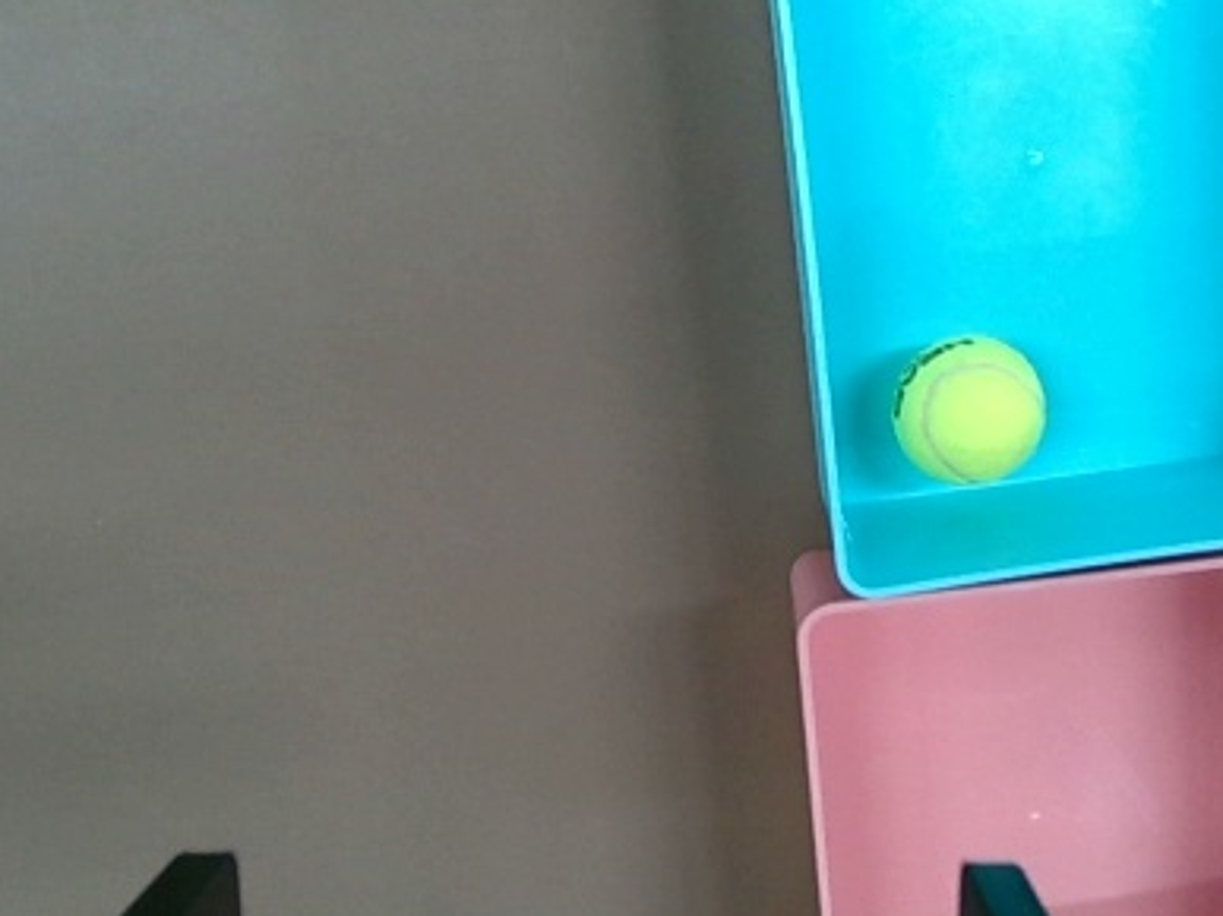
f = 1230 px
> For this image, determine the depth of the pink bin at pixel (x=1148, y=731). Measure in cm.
61.4 cm or so.
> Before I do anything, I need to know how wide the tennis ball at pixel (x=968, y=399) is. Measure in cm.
About 6.3 cm across.
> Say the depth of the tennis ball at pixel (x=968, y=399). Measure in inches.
The tennis ball at pixel (x=968, y=399) sits about 20.3 in away.
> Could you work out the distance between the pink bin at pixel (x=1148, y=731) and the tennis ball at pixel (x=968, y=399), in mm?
About 223 mm, straight-line.
